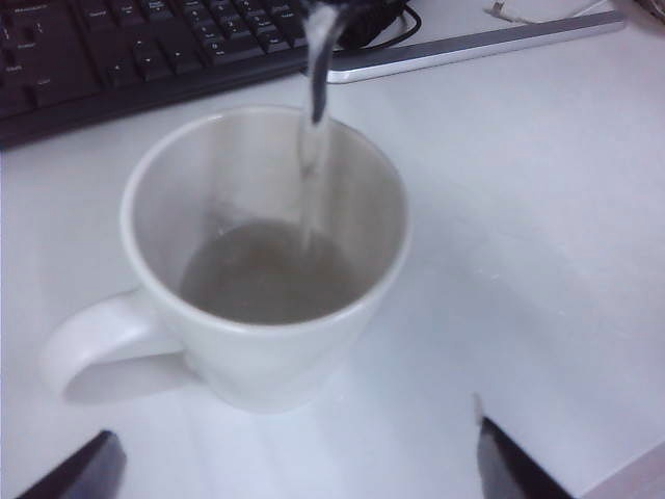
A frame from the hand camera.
* **camera depth of the white cup @ 265,261 (inches):** 8.8
* **the spot at 129,312 depth from viewpoint (inches):** 5.5
* **depth to the black keyboard @ 126,53 (inches):** 11.8
* **the spot at 191,130 camera depth (inches):** 5.9
* **estimated depth of the spot at 112,123 (inches):** 11.9
* **the black keyboard @ 126,53 to the white cup @ 265,261 straight line (inches):** 7.2
* **the spot at 191,130 to the spot at 221,441 dist (inches):** 5.6
